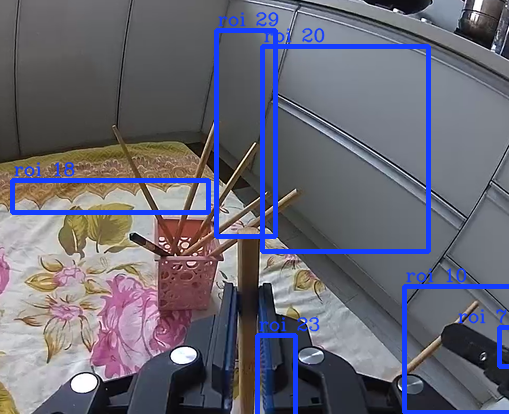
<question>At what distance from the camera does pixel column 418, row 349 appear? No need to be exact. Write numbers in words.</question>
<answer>Eighty centimetres.</answer>
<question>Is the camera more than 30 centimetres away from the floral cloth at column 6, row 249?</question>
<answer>Yep.</answer>
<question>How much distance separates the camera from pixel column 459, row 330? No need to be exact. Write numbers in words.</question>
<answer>Seventeen centimetres.</answer>
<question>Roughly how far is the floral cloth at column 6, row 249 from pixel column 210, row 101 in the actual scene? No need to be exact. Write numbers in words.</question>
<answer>One hundred eleven centimetres.</answer>
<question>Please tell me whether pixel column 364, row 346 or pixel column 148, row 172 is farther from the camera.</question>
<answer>Pixel column 148, row 172.</answer>
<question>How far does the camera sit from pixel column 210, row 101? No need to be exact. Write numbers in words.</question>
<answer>One hundred thirty-four centimetres.</answer>
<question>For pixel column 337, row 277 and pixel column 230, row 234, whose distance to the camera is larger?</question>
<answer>Pixel column 337, row 277.</answer>
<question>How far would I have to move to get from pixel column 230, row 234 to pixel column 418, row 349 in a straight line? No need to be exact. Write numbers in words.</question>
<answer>Seventy centimetres.</answer>
